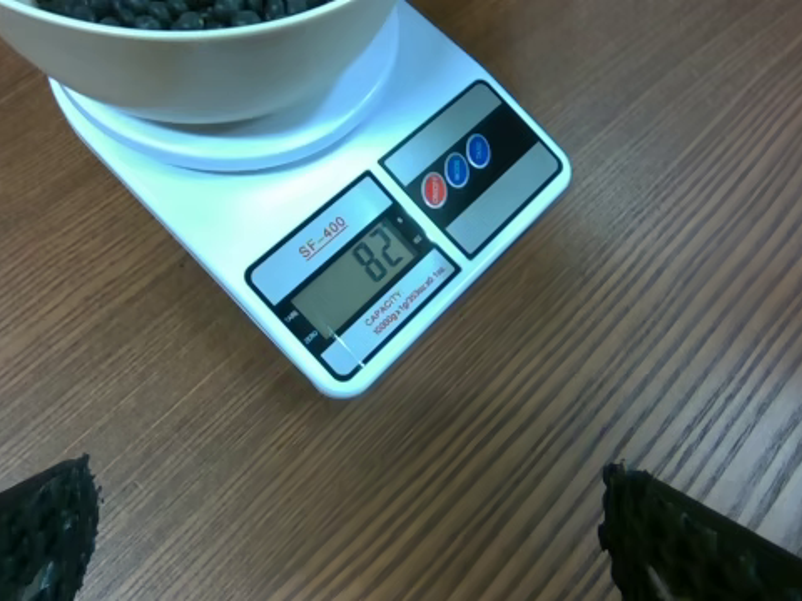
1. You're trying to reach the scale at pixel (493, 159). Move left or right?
right
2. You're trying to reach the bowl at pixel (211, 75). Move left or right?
left
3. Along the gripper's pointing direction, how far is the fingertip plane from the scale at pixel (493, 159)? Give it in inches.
6.6
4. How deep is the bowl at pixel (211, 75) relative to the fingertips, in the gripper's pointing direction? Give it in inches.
3.5
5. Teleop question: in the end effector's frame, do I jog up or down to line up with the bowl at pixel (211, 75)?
up
